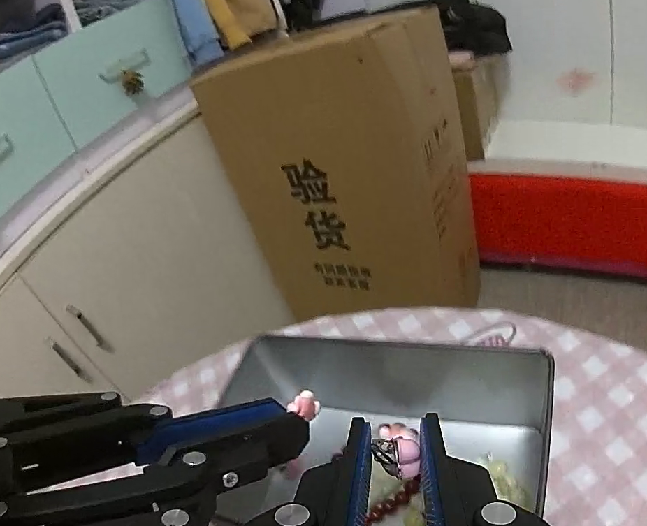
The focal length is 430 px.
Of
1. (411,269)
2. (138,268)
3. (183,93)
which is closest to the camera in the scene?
(138,268)

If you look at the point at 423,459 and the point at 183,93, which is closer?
the point at 423,459

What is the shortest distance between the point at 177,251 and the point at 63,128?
37.2 cm

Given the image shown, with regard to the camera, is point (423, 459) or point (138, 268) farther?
point (138, 268)

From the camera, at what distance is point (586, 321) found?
1.030 meters

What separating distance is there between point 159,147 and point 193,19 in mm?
340

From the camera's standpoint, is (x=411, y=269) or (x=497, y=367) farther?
(x=411, y=269)

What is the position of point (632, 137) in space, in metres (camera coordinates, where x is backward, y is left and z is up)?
(-1.006, -0.884, 0.415)

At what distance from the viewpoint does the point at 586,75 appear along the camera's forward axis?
105.8cm

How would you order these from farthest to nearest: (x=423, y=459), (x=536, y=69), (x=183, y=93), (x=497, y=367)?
1. (x=536, y=69)
2. (x=183, y=93)
3. (x=497, y=367)
4. (x=423, y=459)

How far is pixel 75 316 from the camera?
69.0 cm

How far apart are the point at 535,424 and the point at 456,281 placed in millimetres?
853

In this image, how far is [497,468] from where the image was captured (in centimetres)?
17.5

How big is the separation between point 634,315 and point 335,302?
2.776ft

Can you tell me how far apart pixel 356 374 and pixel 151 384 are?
765 millimetres

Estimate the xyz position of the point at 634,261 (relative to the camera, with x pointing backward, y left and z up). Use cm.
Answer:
(-98.2, -85.8, 3.5)

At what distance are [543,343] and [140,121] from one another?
947 millimetres

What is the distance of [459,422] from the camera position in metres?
0.210

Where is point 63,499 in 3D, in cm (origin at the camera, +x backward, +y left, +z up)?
(-8.3, 6.9, -5.5)

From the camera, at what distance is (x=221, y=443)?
4.99 inches

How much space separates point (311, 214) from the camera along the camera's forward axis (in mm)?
941

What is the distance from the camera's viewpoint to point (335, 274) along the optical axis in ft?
3.375

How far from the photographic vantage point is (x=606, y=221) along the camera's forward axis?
3.150 ft
